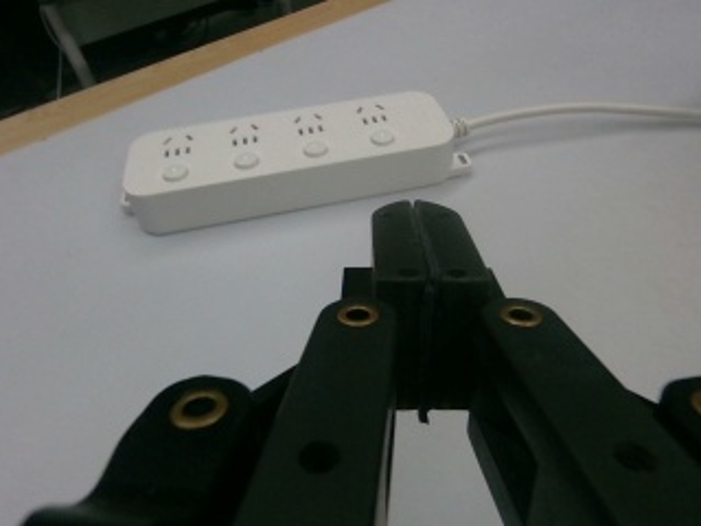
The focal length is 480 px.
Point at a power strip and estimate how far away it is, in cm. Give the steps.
Location: (239, 169)
Opposite edges: (123, 189), (452, 129)
Apparent size = √((452 − 123)² + (189 − 129)²) = 334 px
True size ≈ 20.2 cm
Distance = focal length × true size / apparent size = 480 × 20.2 / 334 = 29.0 cm
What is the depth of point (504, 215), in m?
0.294
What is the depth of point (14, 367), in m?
0.238
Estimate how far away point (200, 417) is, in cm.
6.2
